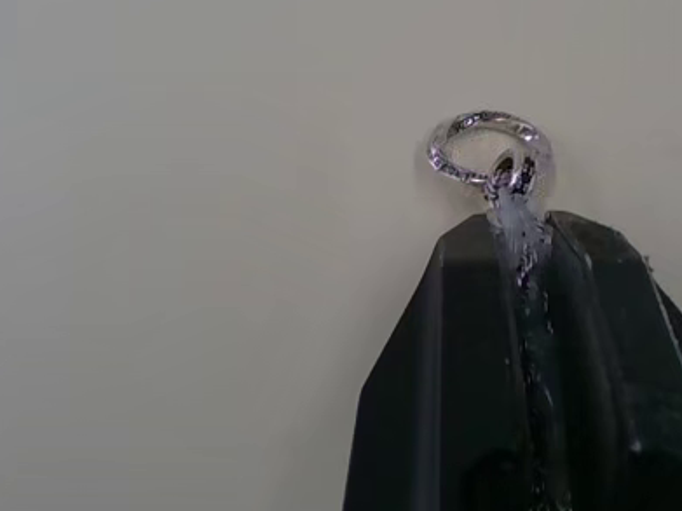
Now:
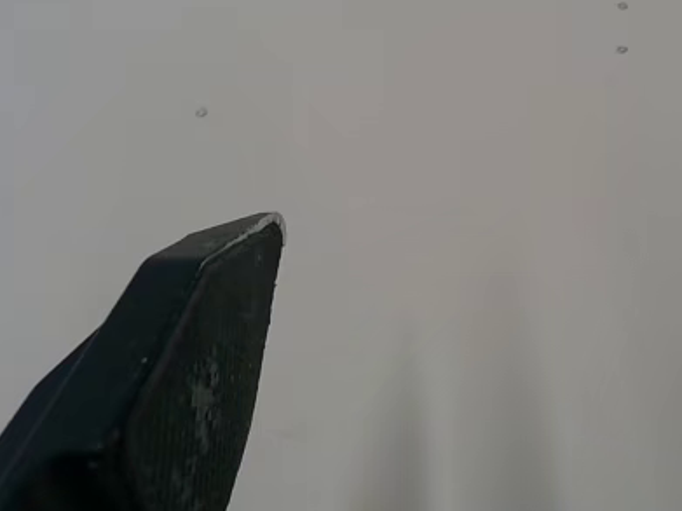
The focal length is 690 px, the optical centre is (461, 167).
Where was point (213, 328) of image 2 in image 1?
on the gripper
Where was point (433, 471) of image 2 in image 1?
out of view
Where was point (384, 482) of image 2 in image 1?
out of view
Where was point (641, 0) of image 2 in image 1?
out of view
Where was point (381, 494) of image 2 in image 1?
out of view
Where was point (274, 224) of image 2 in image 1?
on the gripper
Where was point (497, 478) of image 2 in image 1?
out of view
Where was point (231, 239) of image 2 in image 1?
on the gripper
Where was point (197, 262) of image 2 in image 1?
on the gripper
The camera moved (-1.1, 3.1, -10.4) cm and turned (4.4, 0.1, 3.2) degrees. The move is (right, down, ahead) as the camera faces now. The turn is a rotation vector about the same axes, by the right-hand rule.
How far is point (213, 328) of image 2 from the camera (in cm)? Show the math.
Match in image 1: it moves with the camera, so can't triangulate
Depth by eye ≈ 7.4 cm
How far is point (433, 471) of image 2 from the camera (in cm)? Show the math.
Match in image 1: out of view, so can't triangulate
Depth by eye ≈ 14.8 cm
